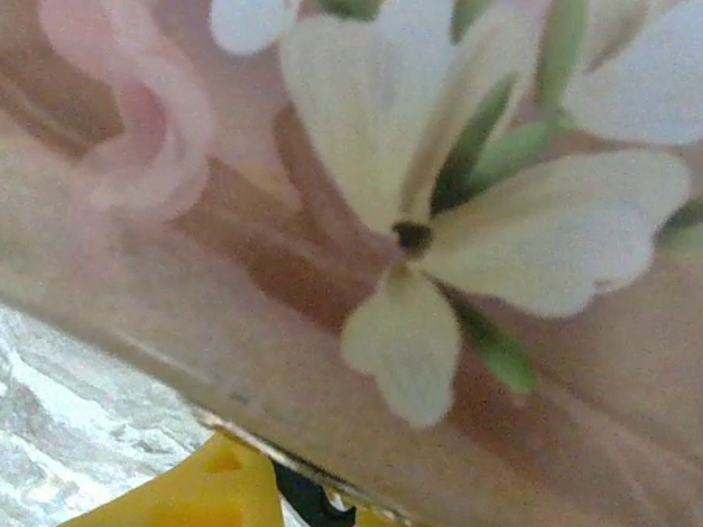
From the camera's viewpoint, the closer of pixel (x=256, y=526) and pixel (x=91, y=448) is pixel (x=256, y=526).
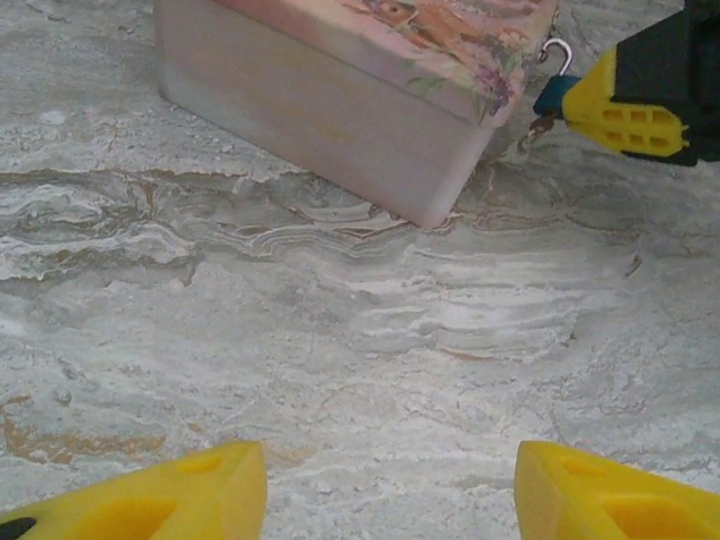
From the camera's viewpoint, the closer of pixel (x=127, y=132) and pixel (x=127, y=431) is pixel (x=127, y=431).
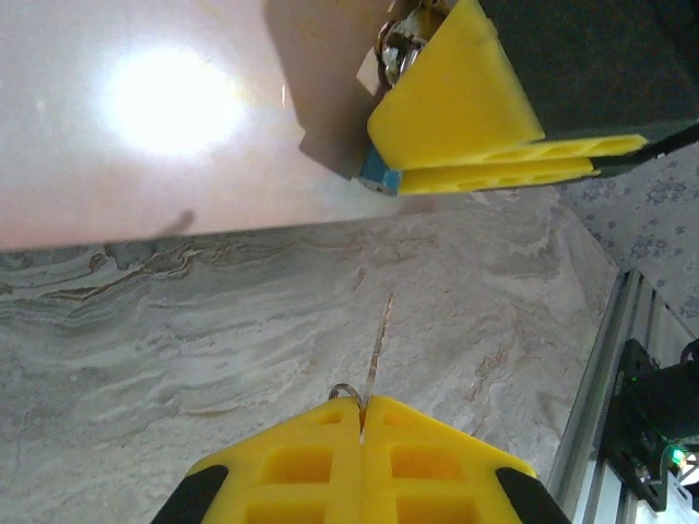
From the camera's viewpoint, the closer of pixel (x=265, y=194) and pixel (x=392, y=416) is pixel (x=392, y=416).
